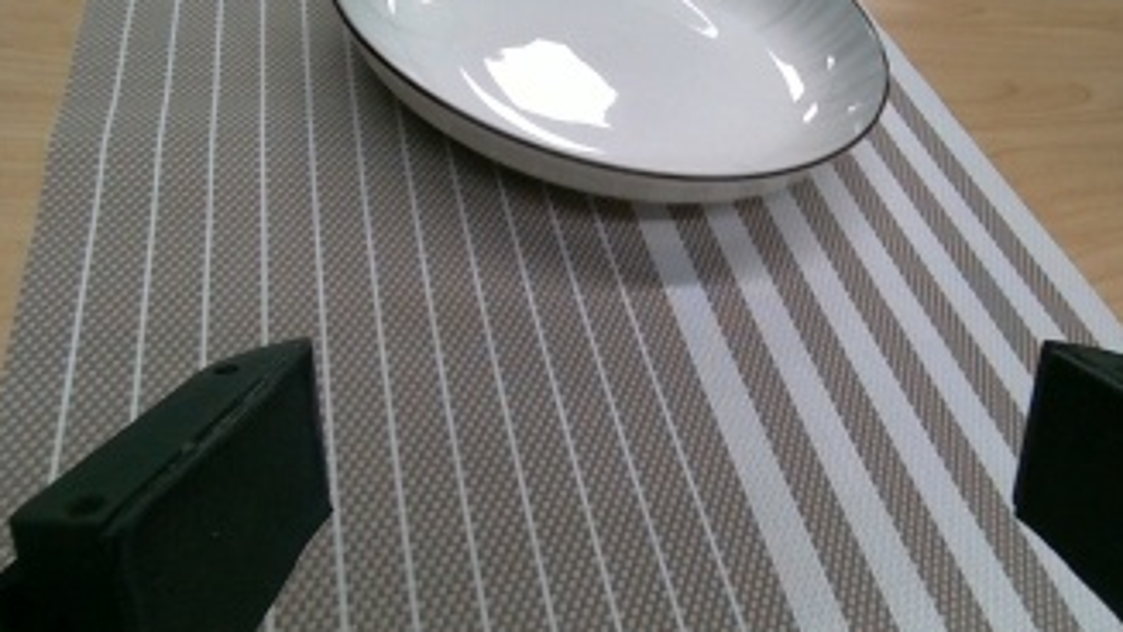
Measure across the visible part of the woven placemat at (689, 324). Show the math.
True size ≈ 29.8 cm
Opposite edges: (18, 324), (1114, 324)
Apparent size = 1114 - 18 = 1096 px
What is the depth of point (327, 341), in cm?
17.3
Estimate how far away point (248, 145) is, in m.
0.204
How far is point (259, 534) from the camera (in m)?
0.073
